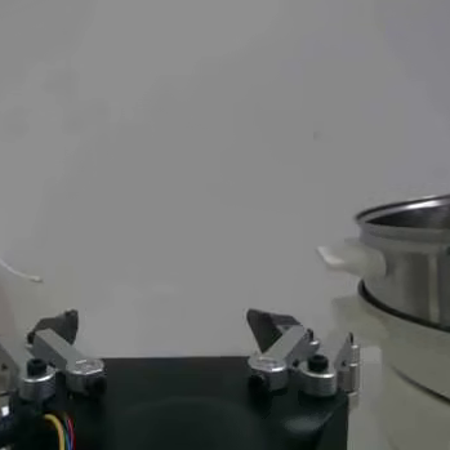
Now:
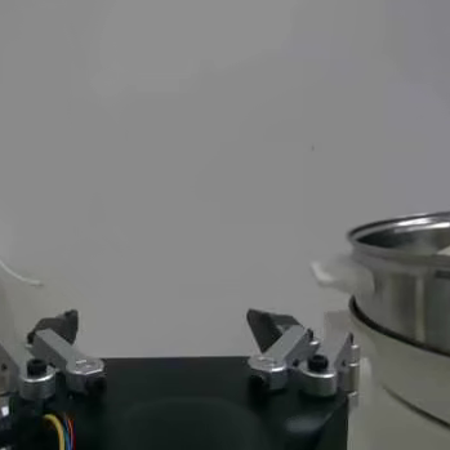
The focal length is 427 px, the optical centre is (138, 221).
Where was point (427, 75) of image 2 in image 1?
[427, 57]
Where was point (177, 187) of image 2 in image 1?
[176, 178]
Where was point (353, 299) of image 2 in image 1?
[363, 284]
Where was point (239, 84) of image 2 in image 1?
[236, 71]
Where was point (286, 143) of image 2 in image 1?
[286, 130]
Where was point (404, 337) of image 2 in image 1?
[417, 318]
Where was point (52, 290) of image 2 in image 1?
[51, 286]
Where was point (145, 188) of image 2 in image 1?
[143, 180]
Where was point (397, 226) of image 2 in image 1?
[406, 209]
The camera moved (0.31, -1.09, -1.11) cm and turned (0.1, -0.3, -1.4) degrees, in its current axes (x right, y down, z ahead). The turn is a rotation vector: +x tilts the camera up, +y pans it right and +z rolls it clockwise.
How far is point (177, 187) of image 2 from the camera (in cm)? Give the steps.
Match in image 1: (176, 178)
Lens distortion: small
With the camera's turn undone = (176, 178) rotated by (-0.1, 0.3, 1.4) degrees = (179, 180)
Disparity in y = 180 − 187 = -7 px, too small to triangulate
Depth ≈ 67.0 cm
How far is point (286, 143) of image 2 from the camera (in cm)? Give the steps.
Match in image 1: (286, 130)
Lens distortion: small
With the camera's turn undone = (286, 130) rotated by (-0.1, 0.3, 1.4) degrees = (291, 134)
Disparity in y = 134 − 143 = -9 px, too small to triangulate
Depth ≈ 64.4 cm
